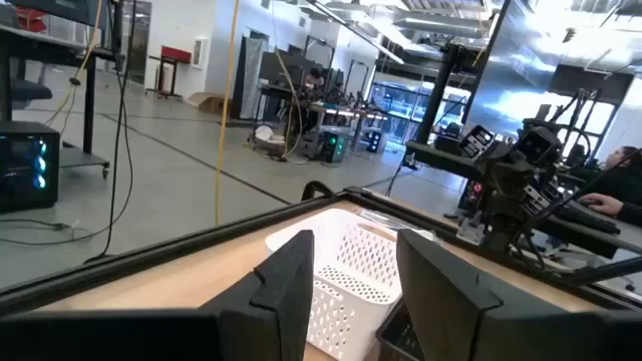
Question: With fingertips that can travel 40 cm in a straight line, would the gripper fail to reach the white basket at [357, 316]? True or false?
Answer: false

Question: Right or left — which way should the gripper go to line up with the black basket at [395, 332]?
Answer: right

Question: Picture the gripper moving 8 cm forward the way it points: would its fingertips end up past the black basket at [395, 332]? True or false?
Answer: false

